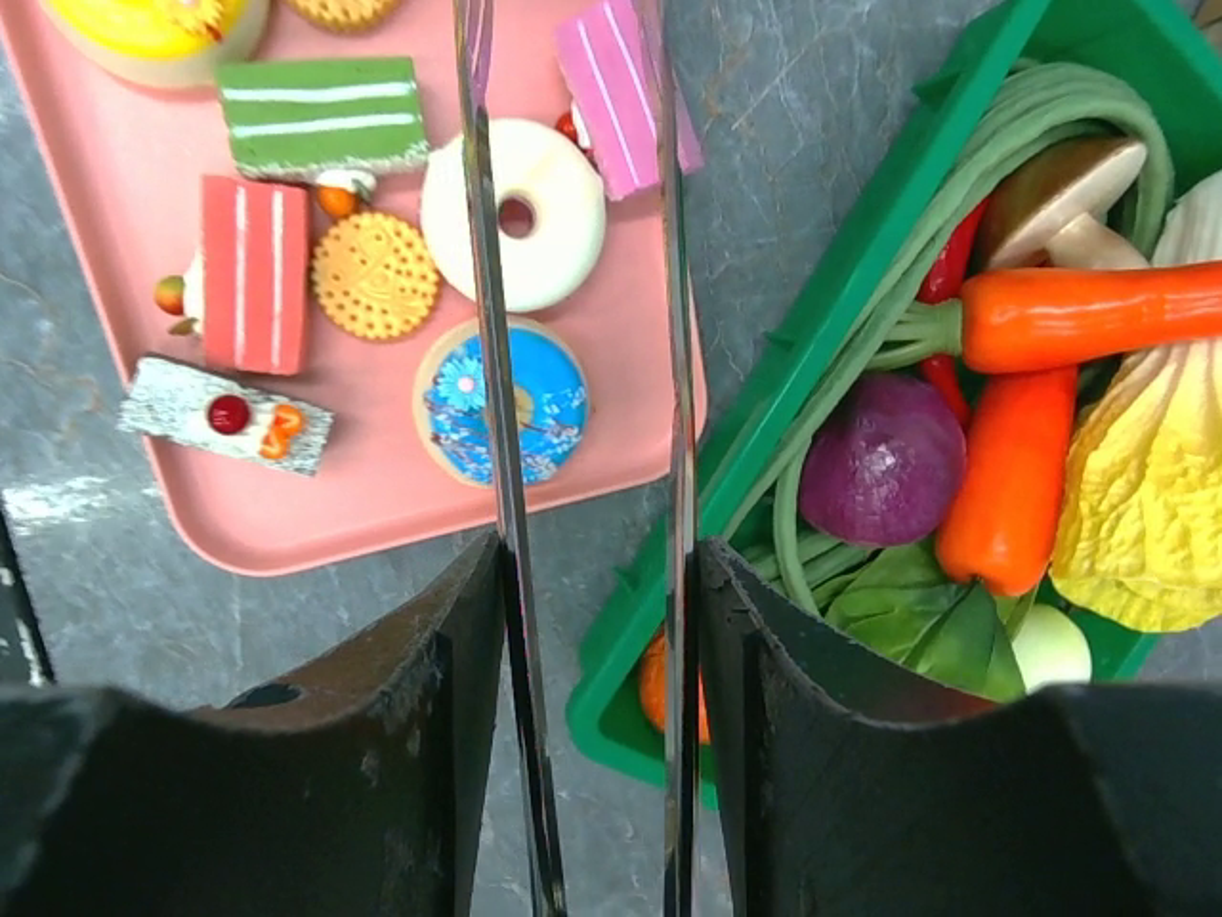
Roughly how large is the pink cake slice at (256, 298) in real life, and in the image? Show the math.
True span ≈ 6.4 cm
Edges: (256, 182), (256, 371)
Span in the image = 371 − 182 = 189 px
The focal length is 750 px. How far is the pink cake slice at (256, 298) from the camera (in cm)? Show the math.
Distance from the camera = focal length × true span / span in the image = 750 × 6.4 / 189 = 25.4 cm
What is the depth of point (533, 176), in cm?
27.1
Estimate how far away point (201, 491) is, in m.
0.29
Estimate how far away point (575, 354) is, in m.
0.32
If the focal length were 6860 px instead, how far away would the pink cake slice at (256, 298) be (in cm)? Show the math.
Distance from the camera = focal length × true span / span in the image = 6860 × 6.4 / 189 = 232.3 cm
